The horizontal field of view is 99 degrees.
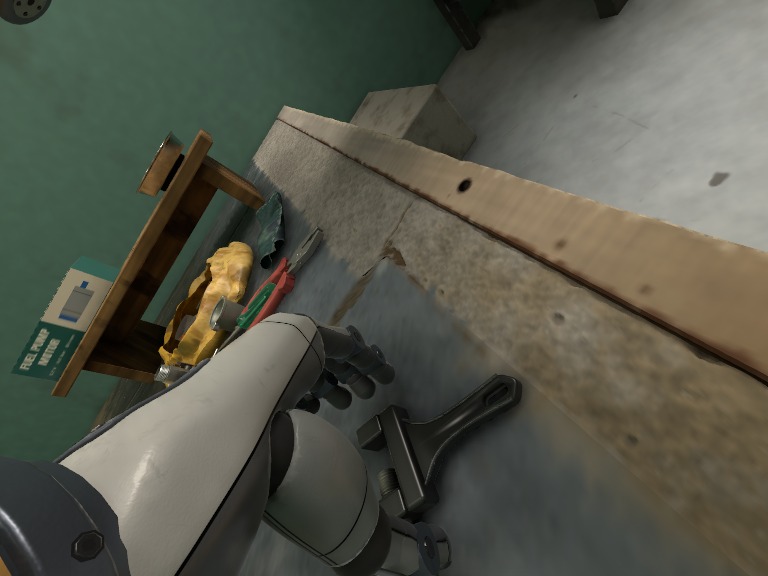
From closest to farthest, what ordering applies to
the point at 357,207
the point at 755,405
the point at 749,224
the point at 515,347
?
1. the point at 755,405
2. the point at 515,347
3. the point at 357,207
4. the point at 749,224

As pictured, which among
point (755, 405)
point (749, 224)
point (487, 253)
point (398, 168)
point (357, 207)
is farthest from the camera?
point (749, 224)

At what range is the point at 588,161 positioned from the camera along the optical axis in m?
0.65

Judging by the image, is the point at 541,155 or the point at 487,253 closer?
the point at 487,253

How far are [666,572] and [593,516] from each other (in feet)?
0.08

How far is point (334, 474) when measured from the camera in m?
0.09

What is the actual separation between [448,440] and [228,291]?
0.47 m

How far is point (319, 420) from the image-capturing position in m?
0.10

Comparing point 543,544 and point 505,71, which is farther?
point 505,71

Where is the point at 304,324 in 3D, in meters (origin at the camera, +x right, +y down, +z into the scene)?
(-0.032, 0.015, 0.131)

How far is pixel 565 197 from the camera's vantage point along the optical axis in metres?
0.20

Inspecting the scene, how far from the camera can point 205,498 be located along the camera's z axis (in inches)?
2.50

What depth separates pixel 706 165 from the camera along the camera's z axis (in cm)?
50.2

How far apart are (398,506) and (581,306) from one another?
13.9cm

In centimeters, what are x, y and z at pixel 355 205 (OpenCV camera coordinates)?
(-3.4, -9.9, 39.3)

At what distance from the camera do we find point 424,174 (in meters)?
0.31

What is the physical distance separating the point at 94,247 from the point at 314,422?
1.24 metres

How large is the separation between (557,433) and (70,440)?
1.69 m

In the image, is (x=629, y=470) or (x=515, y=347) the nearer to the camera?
(x=629, y=470)

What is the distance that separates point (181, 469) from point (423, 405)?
0.529ft

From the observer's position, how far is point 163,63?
882 millimetres

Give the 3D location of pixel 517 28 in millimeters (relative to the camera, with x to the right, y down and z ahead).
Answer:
(410, -796, 1005)

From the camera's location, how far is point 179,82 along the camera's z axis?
0.91m
